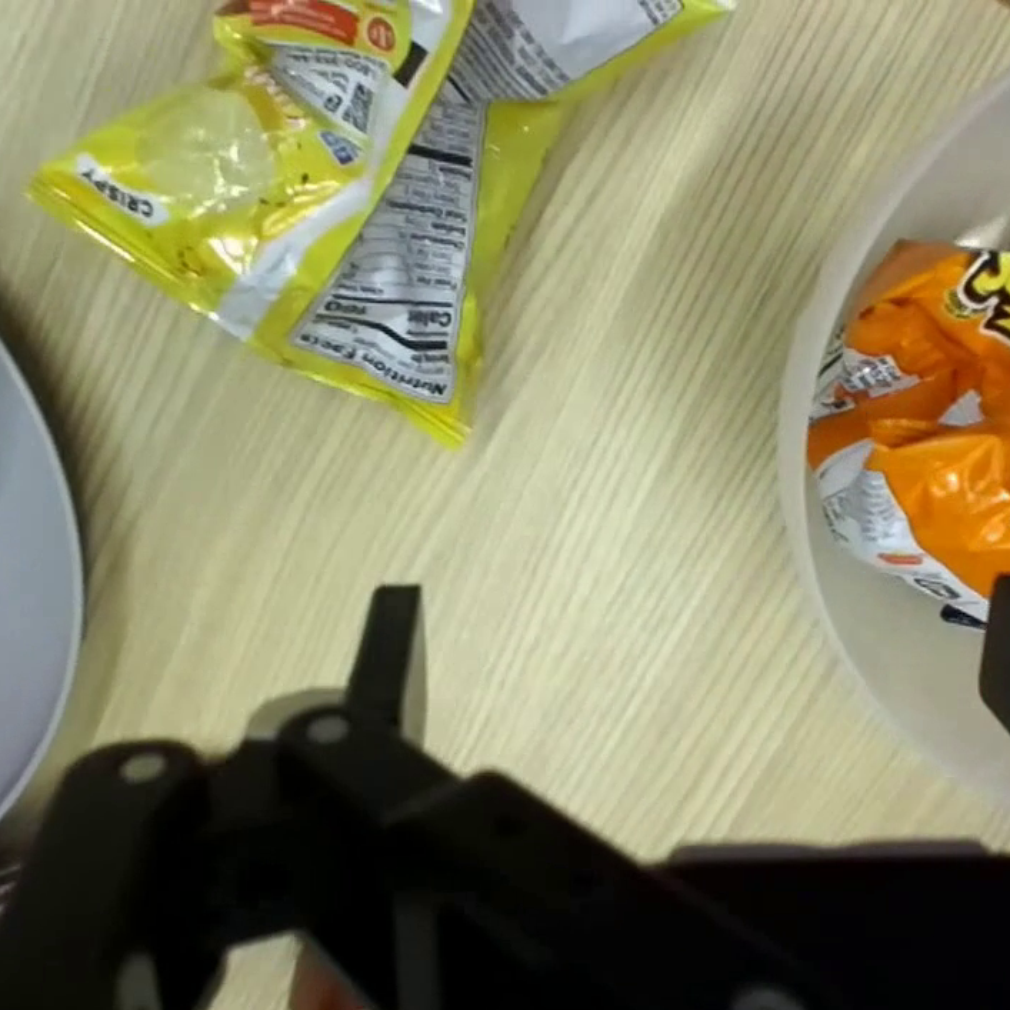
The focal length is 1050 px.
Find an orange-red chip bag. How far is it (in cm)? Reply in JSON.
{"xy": [960, 445], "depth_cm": 23.4}
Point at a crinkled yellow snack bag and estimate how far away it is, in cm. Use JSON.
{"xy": [230, 180], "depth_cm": 25.7}
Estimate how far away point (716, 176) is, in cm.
30.5
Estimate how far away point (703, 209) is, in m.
0.308
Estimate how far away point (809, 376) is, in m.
0.232
